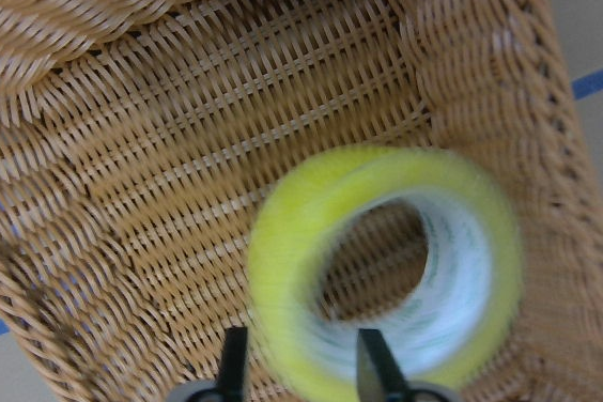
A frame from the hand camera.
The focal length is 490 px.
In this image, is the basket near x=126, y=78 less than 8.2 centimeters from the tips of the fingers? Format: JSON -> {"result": false}
